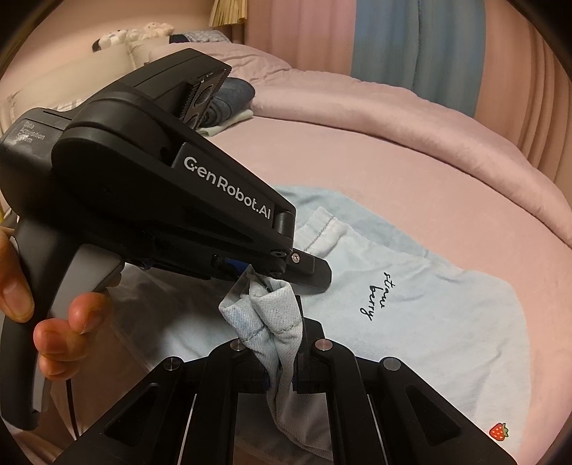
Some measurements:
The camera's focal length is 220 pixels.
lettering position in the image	[383, 298]
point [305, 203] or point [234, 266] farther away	point [305, 203]
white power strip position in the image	not in frame
